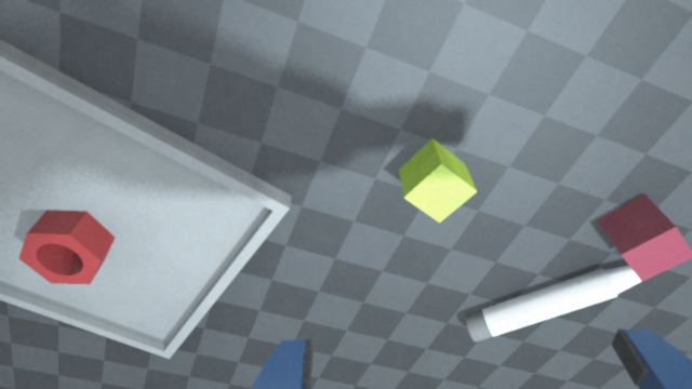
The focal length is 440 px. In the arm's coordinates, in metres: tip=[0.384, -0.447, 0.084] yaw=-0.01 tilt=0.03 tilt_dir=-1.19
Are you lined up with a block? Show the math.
Block: at (436, 180)
Spot straight below the gripper: (412, 155)
Offset right in the image ~ 0.008 m
Offset up in the image ~ 0.000 m
Image right, in the arm's axes = (cos(yaw), sin(yaw)) = (cos(-0.01), sin(-0.01)) = (1.000, -0.010)
Image up, in the arm's axes = (-sin(yaw), cos(yaw)) = (0.010, 1.000)
Move = offset right * image right + offset up * image up = 0.008 * (1.000, -0.010) + 0.000 * (0.010, 1.000) = (0.008, 0.000) m
Goal = tip + move = (0.384, -0.447) + (0.008, 0.000) = (0.392, -0.447) m
Distance to move = sqrt(0.008**2 + 0.000**2) = 0.008 m
Lined up (within 0.02 m)? 0.008 < 0.02, so yes
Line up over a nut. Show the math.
Nut: at (72, 236)
Spot straight below the gripper: (412, 155)
Offset right in the image ~ -0.183 m
Offset up in the image ~ -0.026 m
Image right, in the arm's axes = (cos(yaw), sin(yaw)) = (cos(-0.01), sin(-0.01)) = (1.000, -0.010)
Image up, in the arm's axes = (-sin(yaw), cos(yaw)) = (0.010, 1.000)
Move = offset right * image right + offset up * image up = -0.183 * (1.000, -0.010) + (-0.026) * (0.010, 1.000) = (-0.183, -0.024) m
Goal = tip + move = (0.384, -0.447) + (-0.183, -0.024) = (0.201, -0.471) m
Distance to move = sqrt((-0.183)**2 + (-0.024)**2) = 0.185 m
Lined up already (within 0.02 m)? 0.185 >= 0.02, so no
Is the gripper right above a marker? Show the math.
Marker: at (549, 302)
Spot straight below the gripper: (412, 155)
Offset right in the image ~ 0.090 m
Offset up in the image ~ -0.106 m
Image right, in the arm's axes = (cos(yaw), sin(yaw)) = (cos(-0.01), sin(-0.01)) = (1.000, -0.010)
Image up, in the arm's axes = (-sin(yaw), cos(yaw)) = (0.010, 1.000)
Move = offset right * image right + offset up * image up = 0.090 * (1.000, -0.010) + (-0.106) * (0.010, 1.000) = (0.089, -0.107) m
Goal = tip + move = (0.384, -0.447) + (0.089, -0.107) = (0.473, -0.554) m
Distance to move = sqrt(0.089**2 + (-0.107)**2) = 0.139 m
Lined up (within 0.02 m)? 0.139 >= 0.02, so no
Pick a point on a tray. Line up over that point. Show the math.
Tray: at (135, 195)
Spot straight below the gripper: (412, 155)
Offset right in the image ~ -0.153 m
Offset up in the image ~ -0.015 m
Image right, in the arm's axes = (cos(yaw), sin(yaw)) = (cos(-0.01), sin(-0.01)) = (1.000, -0.010)
Image up, in the arm's axes = (-sin(yaw), cos(yaw)) = (0.010, 1.000)
Move = offset right * image right + offset up * image up = -0.153 * (1.000, -0.010) + (-0.015) * (0.010, 1.000) = (-0.153, -0.013) m
Goal = tip + move = (0.384, -0.447) + (-0.153, -0.013) = (0.231, -0.460) m
Distance to move = sqrt((-0.153)**2 + (-0.013)**2) = 0.154 m
Lined up already (within 0.02 m)? 0.154 >= 0.02, so no
